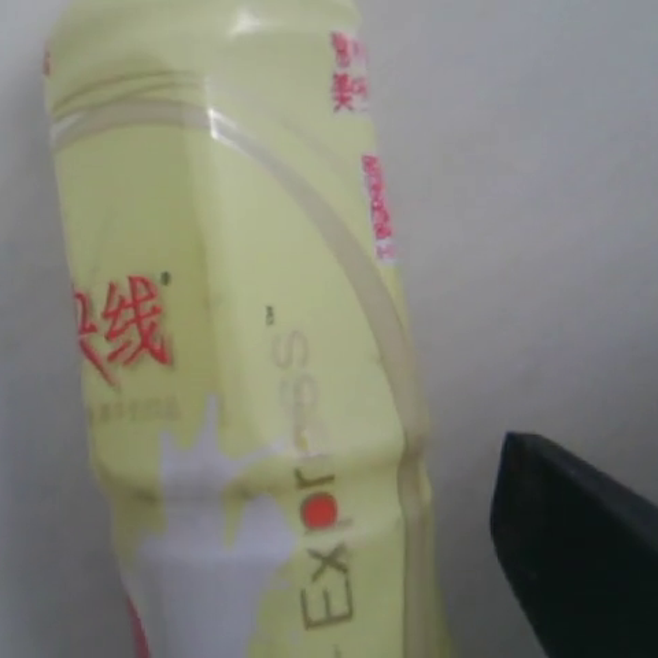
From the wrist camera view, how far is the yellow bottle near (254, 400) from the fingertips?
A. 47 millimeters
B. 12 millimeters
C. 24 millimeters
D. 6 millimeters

C

